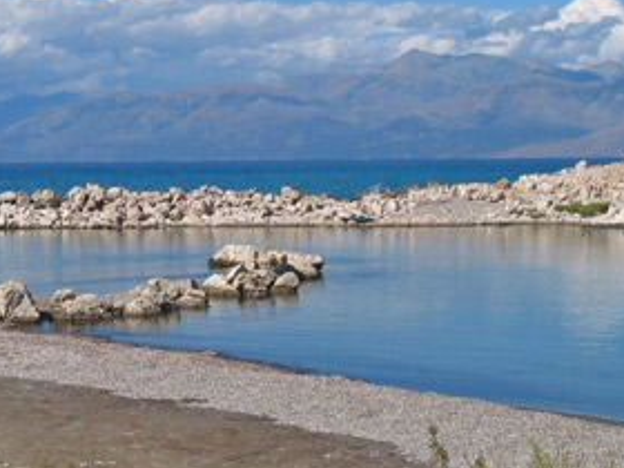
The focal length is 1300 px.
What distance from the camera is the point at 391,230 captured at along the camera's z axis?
56.8 meters

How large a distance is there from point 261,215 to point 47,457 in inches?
1970

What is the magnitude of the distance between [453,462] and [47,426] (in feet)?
14.6

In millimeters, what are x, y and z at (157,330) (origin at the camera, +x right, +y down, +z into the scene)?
(-3086, 1929, 25731)

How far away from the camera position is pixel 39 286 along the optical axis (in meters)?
34.0

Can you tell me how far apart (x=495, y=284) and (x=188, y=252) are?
1423 cm

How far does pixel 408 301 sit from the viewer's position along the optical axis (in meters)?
30.6

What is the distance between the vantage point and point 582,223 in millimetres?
58196

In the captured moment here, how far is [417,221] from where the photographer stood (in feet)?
197

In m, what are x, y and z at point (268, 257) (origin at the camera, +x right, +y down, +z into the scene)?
(-1.20, 0.64, 35.39)

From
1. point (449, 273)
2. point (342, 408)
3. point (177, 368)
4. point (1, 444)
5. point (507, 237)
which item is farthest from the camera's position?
point (507, 237)

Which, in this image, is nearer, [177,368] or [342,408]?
[342,408]

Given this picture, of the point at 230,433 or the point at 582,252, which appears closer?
the point at 230,433

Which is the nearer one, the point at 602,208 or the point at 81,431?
the point at 81,431

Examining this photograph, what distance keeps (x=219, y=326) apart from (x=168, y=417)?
11.7 meters

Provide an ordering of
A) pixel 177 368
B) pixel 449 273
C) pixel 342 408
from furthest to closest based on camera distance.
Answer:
1. pixel 449 273
2. pixel 177 368
3. pixel 342 408

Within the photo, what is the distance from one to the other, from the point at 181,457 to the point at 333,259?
1186 inches

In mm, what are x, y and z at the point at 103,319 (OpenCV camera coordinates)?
(-4382, 1800, 27077)

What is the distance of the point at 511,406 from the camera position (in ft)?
56.6

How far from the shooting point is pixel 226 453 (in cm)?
1295

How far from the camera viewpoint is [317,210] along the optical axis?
63.0 metres

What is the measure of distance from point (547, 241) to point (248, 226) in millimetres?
15423

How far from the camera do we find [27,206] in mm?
64234
